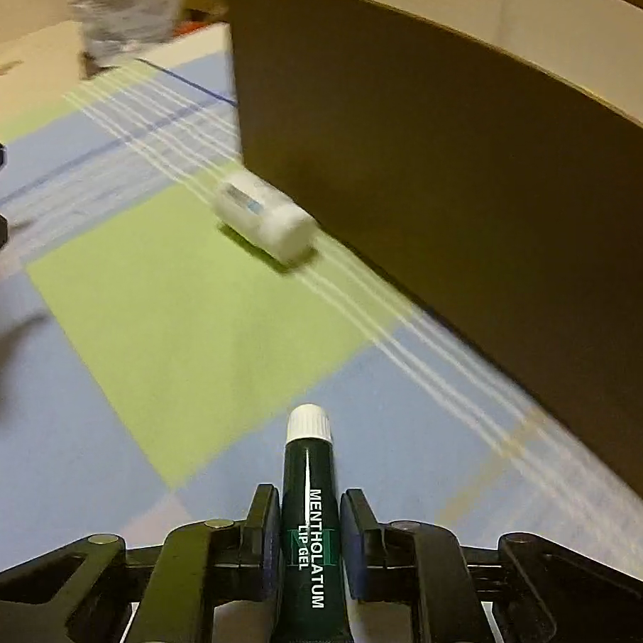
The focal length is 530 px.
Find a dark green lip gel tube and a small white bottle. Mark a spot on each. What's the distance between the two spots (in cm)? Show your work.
Dark green lip gel tube: at (311, 619), depth: about 10.1 cm
Small white bottle: at (248, 203), depth: about 21.9 cm
Difference across the image: about 12.6 cm
Depth difference = 21.9 - 10.1 = 11.8 cm
Distance = sqrt(difference across the image^2 + depth difference^2) = sqrt(12.6^2 + 11.8^2) = 17.3 cm
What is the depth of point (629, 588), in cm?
6.5
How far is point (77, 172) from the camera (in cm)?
27.2
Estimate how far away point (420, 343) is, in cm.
20.4
